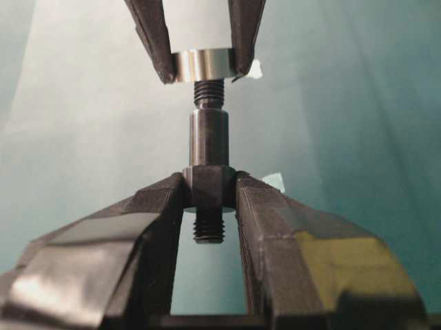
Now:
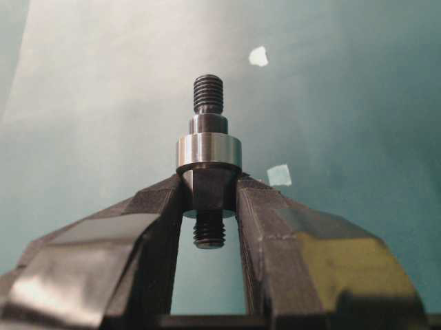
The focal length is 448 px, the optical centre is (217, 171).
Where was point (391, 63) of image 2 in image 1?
[381, 75]
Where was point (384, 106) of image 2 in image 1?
[376, 115]
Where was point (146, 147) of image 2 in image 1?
[144, 156]
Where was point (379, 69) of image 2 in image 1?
[370, 80]
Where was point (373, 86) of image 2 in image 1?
[364, 97]
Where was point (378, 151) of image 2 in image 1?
[370, 158]
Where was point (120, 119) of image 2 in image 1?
[120, 130]
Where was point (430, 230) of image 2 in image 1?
[422, 234]
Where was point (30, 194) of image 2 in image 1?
[30, 203]
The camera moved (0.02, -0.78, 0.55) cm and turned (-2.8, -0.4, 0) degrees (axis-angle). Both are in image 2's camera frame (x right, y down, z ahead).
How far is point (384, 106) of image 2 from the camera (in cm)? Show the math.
Same point in image 1: (376, 115)
Lens distortion: small
With the camera's turn undone = (376, 115) rotated by (2.8, 0.4, 0) degrees = (381, 92)
Parallax in y = 92 - 106 = -14 px
Pixels from centre = 92 - 171 = -79 px
Depth = (focal length × move down - pixels from centre × move ahead) / parallax = (448 × (-0.78) - (-79) × 0.55) / (-14) = (-349.44 - (-43.45)) / (-14) = -305.99 / (-14) = 21.9 cm
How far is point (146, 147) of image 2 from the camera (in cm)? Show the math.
Same point in image 1: (144, 156)
Lens distortion: small
With the camera's turn undone = (144, 156) rotated by (2.8, 0.4, 0) degrees = (147, 134)
Parallax in y = 134 - 147 = -13 px
Pixels from centre = 134 - 171 = -37 px
Depth = (focal length × move down - pixels from centre × move ahead) / parallax = (448 × (-0.78) - (-37) × 0.55) / (-13) = (-349.44 - (-20.35)) / (-13) = -329.09 / (-13) = 25.3 cm
